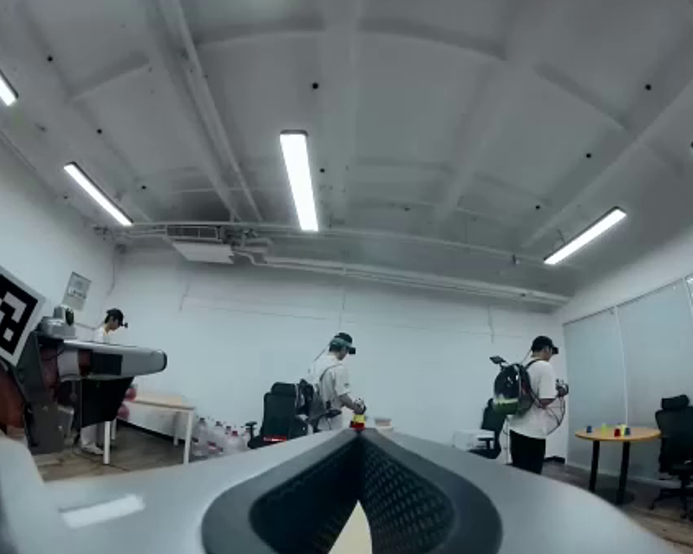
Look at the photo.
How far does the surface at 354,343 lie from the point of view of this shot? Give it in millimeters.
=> Maybe 3551mm.
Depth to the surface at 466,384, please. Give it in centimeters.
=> It's 329.9cm away.
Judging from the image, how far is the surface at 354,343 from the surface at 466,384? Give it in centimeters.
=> My estimate is 185.6cm.
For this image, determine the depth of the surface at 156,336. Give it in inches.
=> Its depth is about 138.4in.
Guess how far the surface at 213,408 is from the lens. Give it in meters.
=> Somewhere near 3.076m.
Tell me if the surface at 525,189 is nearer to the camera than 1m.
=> No.
